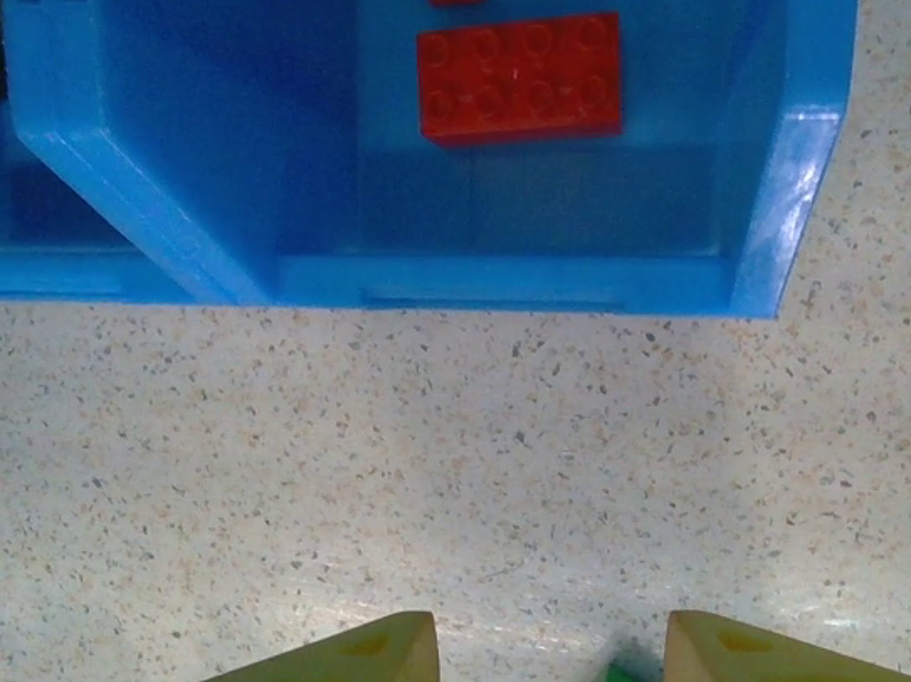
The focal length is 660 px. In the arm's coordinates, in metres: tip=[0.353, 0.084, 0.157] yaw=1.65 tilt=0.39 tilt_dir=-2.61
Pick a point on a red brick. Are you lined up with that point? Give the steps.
Red brick: pixel (518, 78)
Spot straight below the gripper: (619, 450)
Error right in the image ≈ -0.029 m
Error up in the image ≈ 0.121 m
Image right, in the arm's axes = (cos(yaw), sin(yaw)) = (cos(1.65), sin(1.65)) = (-0.079, 0.997)
Image up, in the arm's axes = (-sin(yaw), cos(yaw)) = (-0.997, -0.079)
Move = error right · image right + error up · image up = -0.029 · (-0.079, 0.997) + 0.121 · (-0.997, -0.079) = (-0.118, -0.038) m
Goal = tip + move = (0.353, 0.084) + (-0.118, -0.038) = (0.235, 0.046) m
Distance to move = √((-0.118)² + (-0.038)²) = 0.124 m
Lined up (within 0.02 m)? 0.124 ≥ 0.02, so no
